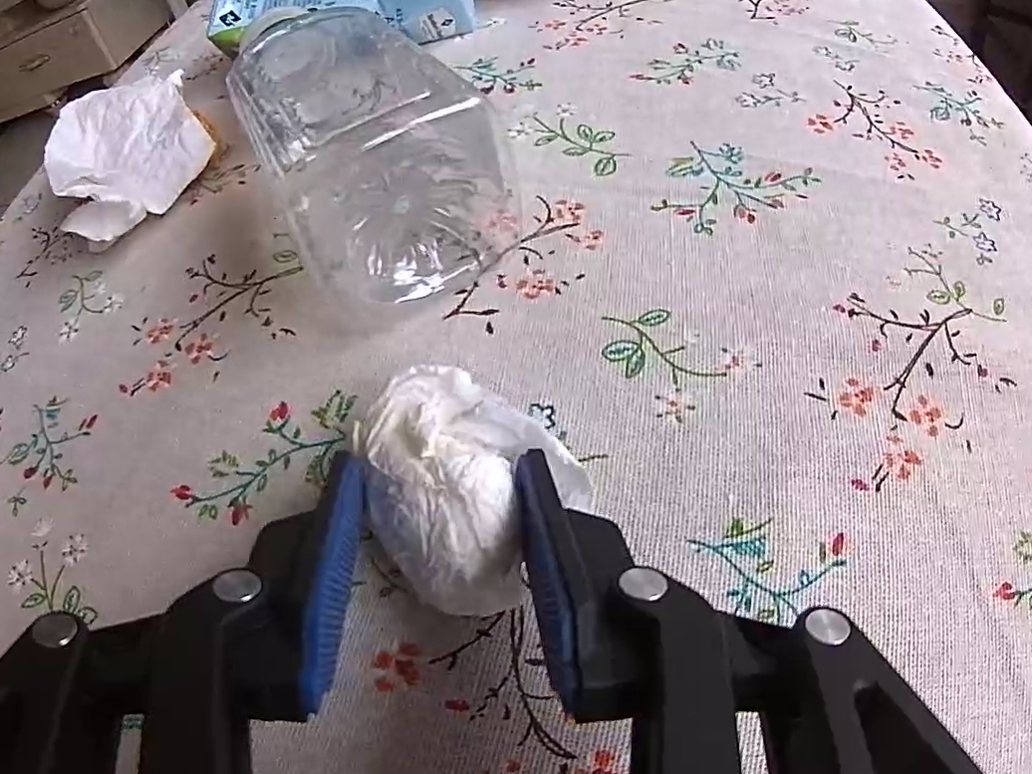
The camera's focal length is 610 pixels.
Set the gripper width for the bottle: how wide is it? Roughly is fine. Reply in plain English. About 5 centimeters, judging by the image.
